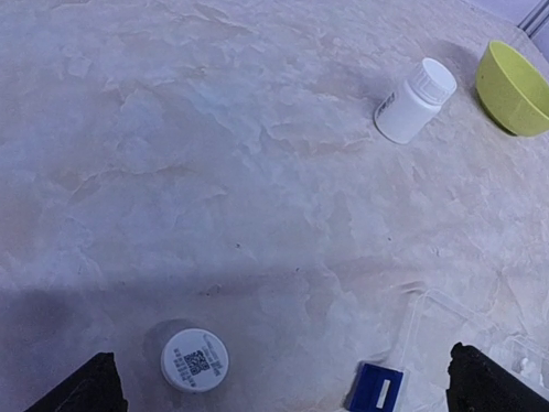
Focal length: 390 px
(1) Distance and direction, both horizontal and vertical, from the gripper's aim to the bowl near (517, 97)?
Solution: Right 214 millimeters and up 24 millimeters.
(2) Which is closer to the hand's fingertips, the round white bottle cap near (194, 356) or the small white bottle near (407, 110)?
Solution: The round white bottle cap.
(3) How far ahead, along the approach direction, is the bowl from the gripper fingers?
Solution: Approximately 241 millimeters.
